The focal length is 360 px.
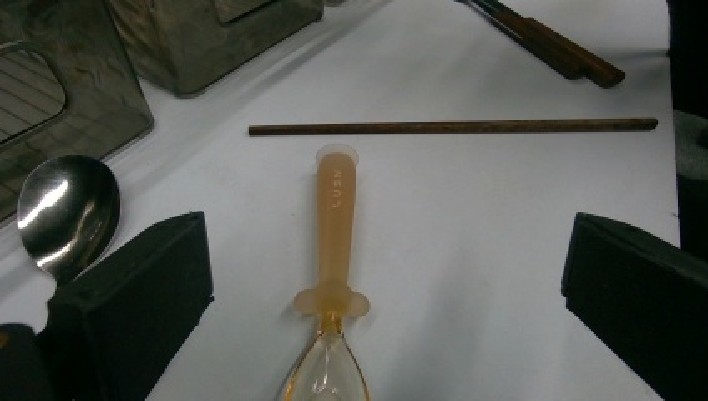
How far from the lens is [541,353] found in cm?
13.2

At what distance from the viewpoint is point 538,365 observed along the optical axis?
0.129 m

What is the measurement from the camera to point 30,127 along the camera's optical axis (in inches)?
5.66

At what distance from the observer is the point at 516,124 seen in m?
0.220

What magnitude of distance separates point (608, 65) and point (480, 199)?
0.173 m

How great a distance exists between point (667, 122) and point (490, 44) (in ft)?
0.438

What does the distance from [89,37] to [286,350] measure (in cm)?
14.9

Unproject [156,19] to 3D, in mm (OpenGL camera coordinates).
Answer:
(-98, 91, -180)

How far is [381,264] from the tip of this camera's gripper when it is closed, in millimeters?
44

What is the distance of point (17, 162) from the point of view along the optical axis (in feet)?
0.475

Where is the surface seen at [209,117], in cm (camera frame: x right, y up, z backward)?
(-8.1, 4.7, -20.5)

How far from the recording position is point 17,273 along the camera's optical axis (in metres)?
0.137

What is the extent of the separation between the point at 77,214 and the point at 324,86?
153 mm

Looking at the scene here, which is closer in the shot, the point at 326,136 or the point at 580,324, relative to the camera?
the point at 580,324

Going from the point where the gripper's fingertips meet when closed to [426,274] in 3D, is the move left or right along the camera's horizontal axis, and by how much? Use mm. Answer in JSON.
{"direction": "right", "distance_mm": 20}

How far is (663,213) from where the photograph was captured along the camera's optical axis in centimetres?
18.3

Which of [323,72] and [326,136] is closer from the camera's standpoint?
[326,136]

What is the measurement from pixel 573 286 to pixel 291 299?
9.6cm

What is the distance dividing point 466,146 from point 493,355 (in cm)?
11.5

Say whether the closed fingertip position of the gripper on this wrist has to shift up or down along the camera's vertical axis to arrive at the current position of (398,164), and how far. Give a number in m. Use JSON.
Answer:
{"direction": "up", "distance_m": 0.025}

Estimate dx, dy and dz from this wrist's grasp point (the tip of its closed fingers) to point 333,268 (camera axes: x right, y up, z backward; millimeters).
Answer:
(-18, -19, -23)

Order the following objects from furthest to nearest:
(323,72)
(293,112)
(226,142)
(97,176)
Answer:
(323,72) > (293,112) > (226,142) > (97,176)

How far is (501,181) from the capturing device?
189 mm

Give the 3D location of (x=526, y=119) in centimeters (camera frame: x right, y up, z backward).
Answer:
(11.0, 5.1, -22.7)

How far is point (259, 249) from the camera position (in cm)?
15.2

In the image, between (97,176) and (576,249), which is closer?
(576,249)

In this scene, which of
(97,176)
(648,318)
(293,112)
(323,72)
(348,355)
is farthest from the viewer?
(323,72)
